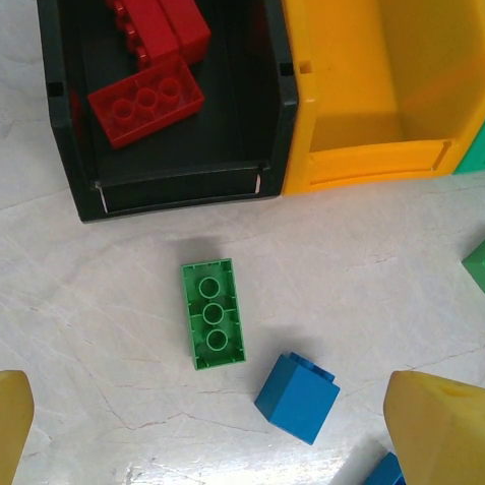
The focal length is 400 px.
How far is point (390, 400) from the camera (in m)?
0.09
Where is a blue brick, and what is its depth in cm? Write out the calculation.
Position in the image: (298, 393)
Edge pixels: (267, 380), (327, 412)
Size in pixels = sqrt((327 - 267)^2 + (412 - 380)^2) = 68 px
True size ≈ 4.1 cm
Depth = focal length * true size / size in pixels = 400 * 4.1 / 68 = 24.1 cm
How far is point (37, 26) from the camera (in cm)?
26.0
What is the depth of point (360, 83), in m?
0.29
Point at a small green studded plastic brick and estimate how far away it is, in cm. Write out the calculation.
Position in the image: (209, 291)
Edge pixels: (206, 263), (220, 365)
Size in pixels = sqrt((220 - 206)^2 + (365 - 263)^2) = 103 px
True size ≈ 6.3 cm
Depth = focal length * true size / size in pixels = 400 * 6.3 / 103 = 24.5 cm
